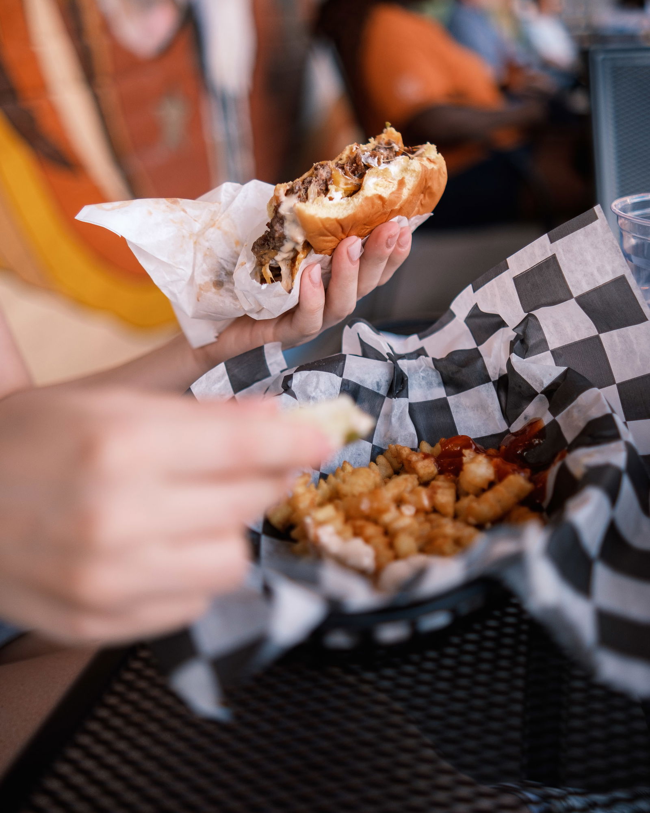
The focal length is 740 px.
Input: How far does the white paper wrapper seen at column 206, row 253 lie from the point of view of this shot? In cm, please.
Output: 41.4 cm
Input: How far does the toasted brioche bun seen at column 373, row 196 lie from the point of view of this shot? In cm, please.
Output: 39.7 cm
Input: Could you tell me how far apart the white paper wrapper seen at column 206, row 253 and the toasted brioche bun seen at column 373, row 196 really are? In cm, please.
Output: 9.8 cm
